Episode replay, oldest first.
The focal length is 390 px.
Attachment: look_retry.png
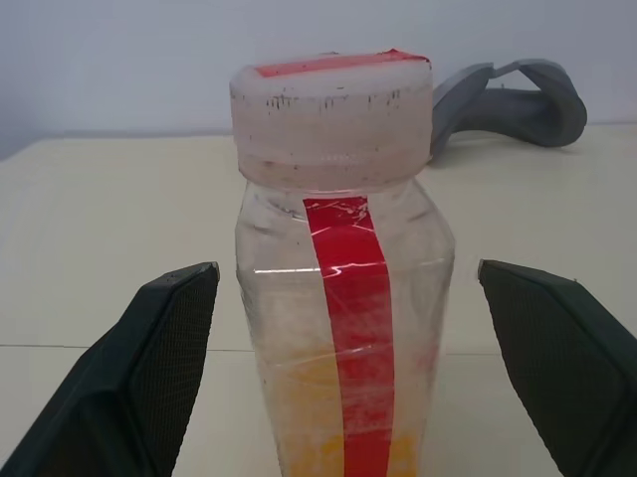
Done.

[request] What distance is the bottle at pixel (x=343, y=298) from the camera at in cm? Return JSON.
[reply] {"estimate_cm": 7.7}
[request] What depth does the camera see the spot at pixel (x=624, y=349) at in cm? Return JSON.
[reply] {"estimate_cm": 6.0}
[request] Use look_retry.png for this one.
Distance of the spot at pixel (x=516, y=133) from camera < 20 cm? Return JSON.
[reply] {"estimate": false}
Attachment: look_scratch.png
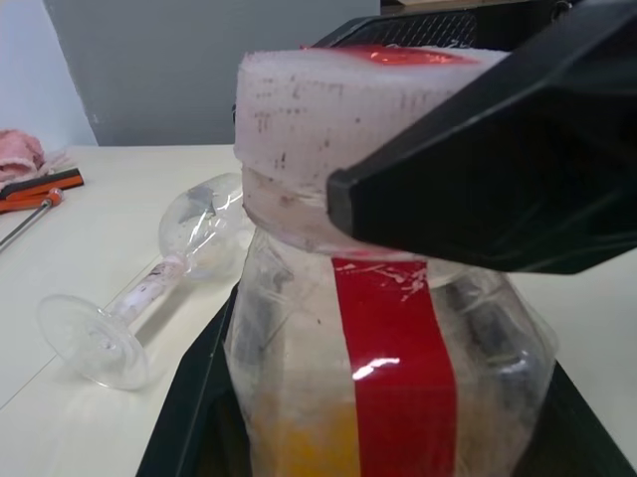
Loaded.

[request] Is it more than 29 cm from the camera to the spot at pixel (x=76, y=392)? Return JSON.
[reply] {"estimate": false}
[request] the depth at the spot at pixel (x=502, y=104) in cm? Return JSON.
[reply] {"estimate_cm": 5.0}
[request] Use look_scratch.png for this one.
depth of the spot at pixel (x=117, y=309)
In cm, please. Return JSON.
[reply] {"estimate_cm": 23.2}
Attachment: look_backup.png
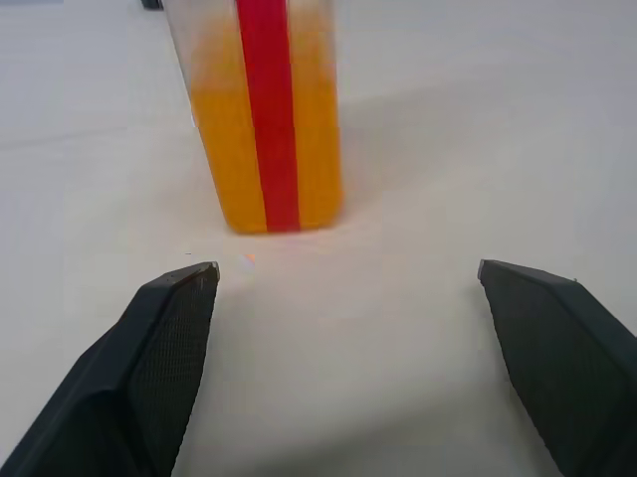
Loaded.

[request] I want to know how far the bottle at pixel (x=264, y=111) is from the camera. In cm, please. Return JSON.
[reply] {"estimate_cm": 10.8}
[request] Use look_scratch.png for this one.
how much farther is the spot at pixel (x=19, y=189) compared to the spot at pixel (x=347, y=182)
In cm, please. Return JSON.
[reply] {"estimate_cm": 41.6}
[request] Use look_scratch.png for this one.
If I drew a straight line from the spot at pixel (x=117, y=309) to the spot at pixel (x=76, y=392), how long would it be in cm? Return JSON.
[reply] {"estimate_cm": 5.4}
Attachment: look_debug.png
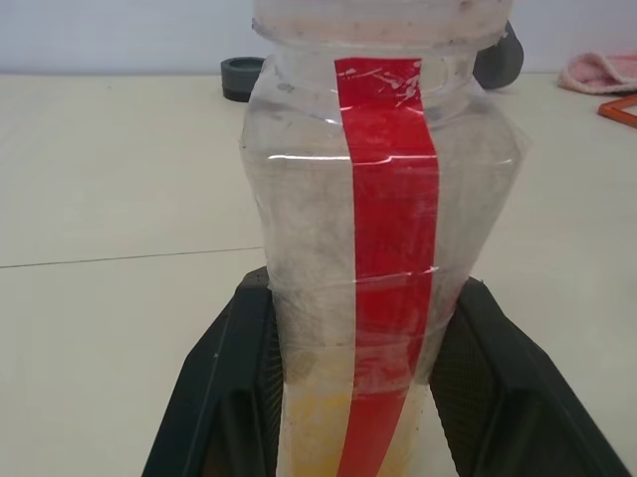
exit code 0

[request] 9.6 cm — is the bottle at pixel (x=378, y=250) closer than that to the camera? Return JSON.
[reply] {"estimate": true}
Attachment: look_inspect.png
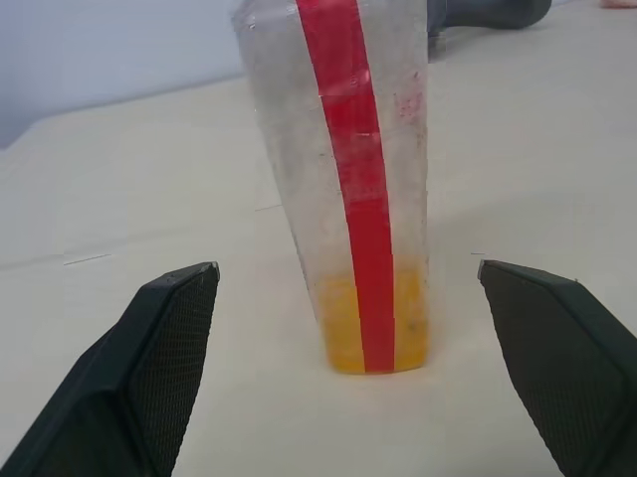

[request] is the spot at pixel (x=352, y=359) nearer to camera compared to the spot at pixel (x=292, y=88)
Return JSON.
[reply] {"estimate": false}
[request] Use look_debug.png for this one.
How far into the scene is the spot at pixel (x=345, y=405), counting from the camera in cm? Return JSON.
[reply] {"estimate_cm": 7.7}
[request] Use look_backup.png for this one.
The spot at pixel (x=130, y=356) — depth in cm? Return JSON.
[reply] {"estimate_cm": 6.0}
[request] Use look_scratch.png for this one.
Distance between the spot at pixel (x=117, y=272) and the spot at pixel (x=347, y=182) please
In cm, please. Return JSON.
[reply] {"estimate_cm": 32.6}
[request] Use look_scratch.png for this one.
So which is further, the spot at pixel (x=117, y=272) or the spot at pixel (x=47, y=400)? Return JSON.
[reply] {"estimate": "spot at pixel (x=117, y=272)"}
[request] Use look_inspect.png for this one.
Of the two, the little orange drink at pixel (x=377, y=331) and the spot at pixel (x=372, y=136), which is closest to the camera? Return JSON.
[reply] {"estimate": "spot at pixel (x=372, y=136)"}
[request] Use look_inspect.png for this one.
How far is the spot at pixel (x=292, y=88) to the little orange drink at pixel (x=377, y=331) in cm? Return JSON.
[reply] {"estimate_cm": 8.8}
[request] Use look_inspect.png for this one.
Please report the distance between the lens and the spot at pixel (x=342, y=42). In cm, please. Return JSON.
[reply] {"estimate_cm": 9.4}
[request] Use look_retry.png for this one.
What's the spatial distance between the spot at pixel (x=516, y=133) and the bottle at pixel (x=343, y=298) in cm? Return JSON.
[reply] {"estimate_cm": 44.1}
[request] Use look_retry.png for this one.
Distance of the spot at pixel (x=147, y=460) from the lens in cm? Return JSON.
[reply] {"estimate_cm": 6.2}
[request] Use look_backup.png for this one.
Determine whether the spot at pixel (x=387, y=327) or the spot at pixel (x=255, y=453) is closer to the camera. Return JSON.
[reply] {"estimate": "spot at pixel (x=255, y=453)"}
